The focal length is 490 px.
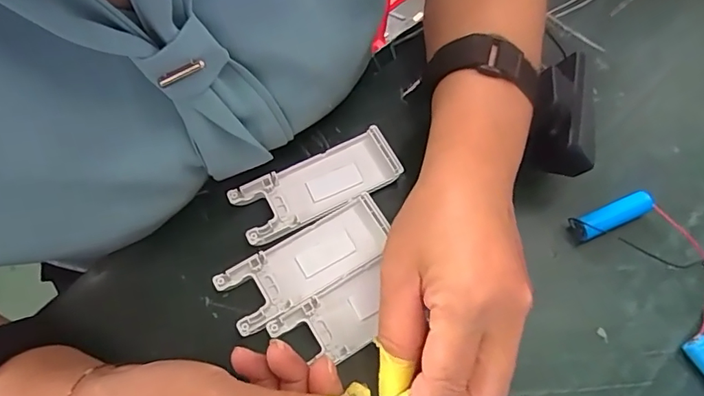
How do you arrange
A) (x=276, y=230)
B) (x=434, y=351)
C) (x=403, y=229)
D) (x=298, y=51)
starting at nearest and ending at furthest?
(x=434, y=351), (x=403, y=229), (x=298, y=51), (x=276, y=230)

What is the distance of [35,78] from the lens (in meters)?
0.214

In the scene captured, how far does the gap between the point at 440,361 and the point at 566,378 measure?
10.9cm

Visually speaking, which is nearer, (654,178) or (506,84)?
(506,84)

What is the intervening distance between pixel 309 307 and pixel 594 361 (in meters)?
0.166

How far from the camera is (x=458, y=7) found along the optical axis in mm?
298

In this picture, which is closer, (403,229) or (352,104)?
(403,229)

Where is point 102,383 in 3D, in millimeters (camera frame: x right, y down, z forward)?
(-107, 80, 212)

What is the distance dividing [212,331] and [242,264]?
1.64 inches

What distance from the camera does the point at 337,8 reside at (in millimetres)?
276

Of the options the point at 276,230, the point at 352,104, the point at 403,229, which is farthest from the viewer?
the point at 352,104

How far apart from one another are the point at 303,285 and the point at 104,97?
147 mm

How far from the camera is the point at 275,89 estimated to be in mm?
282

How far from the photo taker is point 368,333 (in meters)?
0.286

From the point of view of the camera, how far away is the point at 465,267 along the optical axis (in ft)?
0.698

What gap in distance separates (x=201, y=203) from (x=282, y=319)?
0.094 m

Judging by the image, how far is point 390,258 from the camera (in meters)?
0.238

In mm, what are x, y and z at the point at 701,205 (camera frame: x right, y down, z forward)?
(225, 5, 318)

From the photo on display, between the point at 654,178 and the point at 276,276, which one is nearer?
the point at 276,276

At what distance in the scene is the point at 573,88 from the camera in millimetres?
292

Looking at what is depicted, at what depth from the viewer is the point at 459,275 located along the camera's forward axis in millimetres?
212

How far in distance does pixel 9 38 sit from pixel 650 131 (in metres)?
0.377

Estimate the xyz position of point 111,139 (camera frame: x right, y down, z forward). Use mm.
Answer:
(-119, -29, 244)
